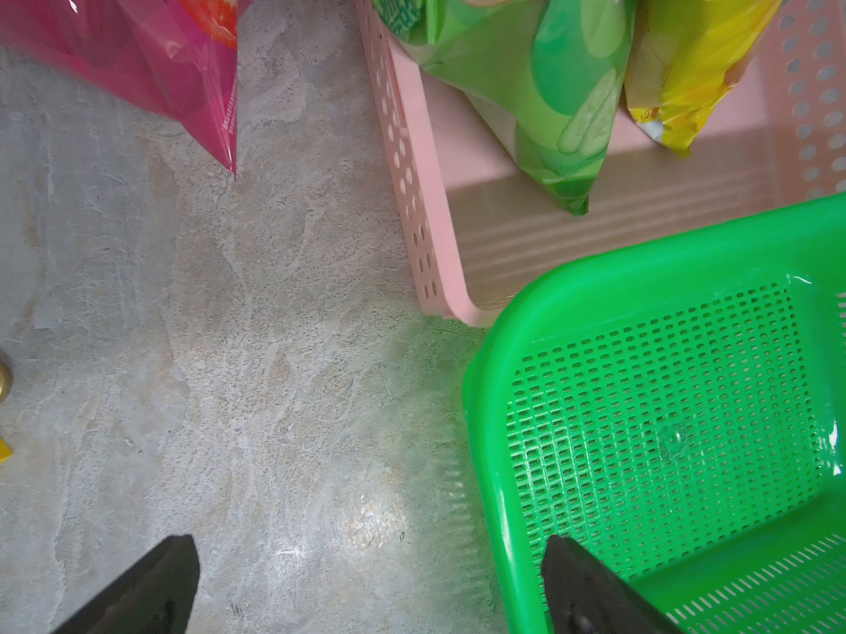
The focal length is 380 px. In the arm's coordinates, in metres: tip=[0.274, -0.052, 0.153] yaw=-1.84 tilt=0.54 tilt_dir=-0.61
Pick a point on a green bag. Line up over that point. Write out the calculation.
Green bag: pixel (530, 45)
Spot straight below the gripper: (329, 427)
Offset right in the image: about 0.059 m
Offset up in the image: about 0.145 m
Image right, in the arm's axes = (cos(yaw), sin(yaw)) = (cos(-1.84), sin(-1.84)) = (-0.266, -0.964)
Image up, in the arm's axes = (-sin(yaw), cos(yaw)) = (0.964, -0.266)
Move = offset right * image right + offset up * image up = 0.059 * (-0.266, -0.964) + 0.145 * (0.964, -0.266) = (0.124, -0.095) m
Target = tip + move = (0.274, -0.052) + (0.124, -0.095) = (0.398, -0.147) m
Distance to move = sqrt(0.124^2 + (-0.095)^2) = 0.156 m
Lined up to begin with (within 0.02 m)? 0.156 >= 0.02, so no
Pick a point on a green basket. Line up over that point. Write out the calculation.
Green basket: pixel (694, 391)
Spot straight below the gripper: (329, 427)
Offset right in the image: about 0.265 m
Offset up in the image: about 0.016 m
Image right, in the arm's axes = (cos(yaw), sin(yaw)) = (cos(-1.84), sin(-1.84)) = (-0.266, -0.964)
Image up, in the arm's axes = (-sin(yaw), cos(yaw)) = (0.964, -0.266)
Move = offset right * image right + offset up * image up = 0.265 * (-0.266, -0.964) + 0.016 * (0.964, -0.266) = (-0.055, -0.260) m
Target = tip + move = (0.274, -0.052) + (-0.055, -0.260) = (0.219, -0.312) m
Distance to move = sqrt((-0.055)^2 + (-0.260)^2) = 0.266 m
Lined up to begin with (within 0.02 m)? 0.266 >= 0.02, so no
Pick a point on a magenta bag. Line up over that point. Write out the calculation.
Magenta bag: pixel (145, 38)
Spot straight below the gripper: (329, 427)
Offset right in the image: about -0.076 m
Offset up in the image: about 0.153 m
Image right, in the arm's axes = (cos(yaw), sin(yaw)) = (cos(-1.84), sin(-1.84)) = (-0.266, -0.964)
Image up, in the arm's axes = (-sin(yaw), cos(yaw)) = (0.964, -0.266)
Move = offset right * image right + offset up * image up = -0.076 * (-0.266, -0.964) + 0.153 * (0.964, -0.266) = (0.168, 0.033) m
Target = tip + move = (0.274, -0.052) + (0.168, 0.033) = (0.442, -0.019) m
Distance to move = sqrt(0.168^2 + 0.033^2) = 0.171 m
Lined up to begin with (within 0.02 m)? 0.171 >= 0.02, so no
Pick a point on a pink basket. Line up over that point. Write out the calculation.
Pink basket: pixel (814, 129)
Spot straight below the gripper: (329, 427)
Offset right in the image: about 0.348 m
Offset up in the image: about 0.195 m
Image right, in the arm's axes = (cos(yaw), sin(yaw)) = (cos(-1.84), sin(-1.84)) = (-0.266, -0.964)
Image up, in the arm's axes = (-sin(yaw), cos(yaw)) = (0.964, -0.266)
Move = offset right * image right + offset up * image up = 0.348 * (-0.266, -0.964) + 0.195 * (0.964, -0.266) = (0.095, -0.387) m
Target = tip + move = (0.274, -0.052) + (0.095, -0.387) = (0.369, -0.439) m
Distance to move = sqrt(0.095^2 + (-0.387)^2) = 0.398 m
Lined up to begin with (within 0.02 m)? 0.398 >= 0.02, so no
